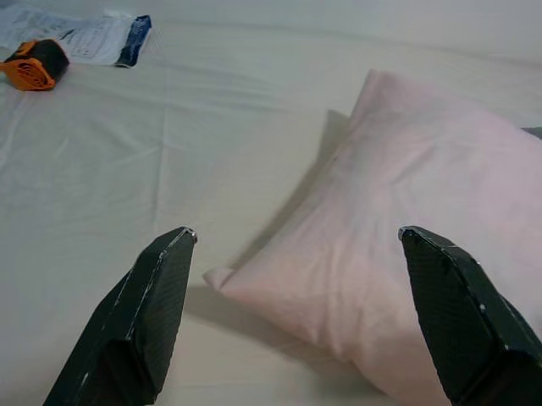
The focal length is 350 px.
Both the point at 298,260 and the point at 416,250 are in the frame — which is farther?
the point at 298,260

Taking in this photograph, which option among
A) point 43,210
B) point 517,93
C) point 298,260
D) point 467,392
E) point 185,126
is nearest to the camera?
point 467,392

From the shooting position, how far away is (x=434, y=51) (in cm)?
95.1

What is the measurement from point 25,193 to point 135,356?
537mm

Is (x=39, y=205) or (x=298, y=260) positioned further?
(x=39, y=205)

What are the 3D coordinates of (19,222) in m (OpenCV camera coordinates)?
(-0.337, 0.025, 0.459)

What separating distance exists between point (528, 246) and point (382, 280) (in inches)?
5.19

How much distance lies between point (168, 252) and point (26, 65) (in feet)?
2.434

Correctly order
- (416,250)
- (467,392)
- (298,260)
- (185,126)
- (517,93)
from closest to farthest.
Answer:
(467,392), (416,250), (298,260), (185,126), (517,93)

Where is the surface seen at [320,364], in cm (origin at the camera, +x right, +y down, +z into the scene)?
(4.6, 16.2, 35.1)

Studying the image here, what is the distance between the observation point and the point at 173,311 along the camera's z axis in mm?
89

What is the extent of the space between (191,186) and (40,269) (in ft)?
0.701

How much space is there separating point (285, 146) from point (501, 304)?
523 mm

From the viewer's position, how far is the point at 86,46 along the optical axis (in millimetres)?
772

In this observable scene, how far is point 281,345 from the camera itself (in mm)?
362

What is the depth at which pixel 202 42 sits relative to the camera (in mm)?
823

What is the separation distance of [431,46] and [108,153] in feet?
2.916

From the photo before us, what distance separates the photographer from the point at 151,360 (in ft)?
0.247

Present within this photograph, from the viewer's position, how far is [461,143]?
36.0 cm

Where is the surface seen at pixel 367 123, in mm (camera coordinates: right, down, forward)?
(113, -98, 426)

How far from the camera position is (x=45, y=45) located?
2.195 ft

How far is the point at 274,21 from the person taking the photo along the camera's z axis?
89.8 centimetres

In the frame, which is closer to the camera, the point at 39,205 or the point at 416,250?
the point at 416,250
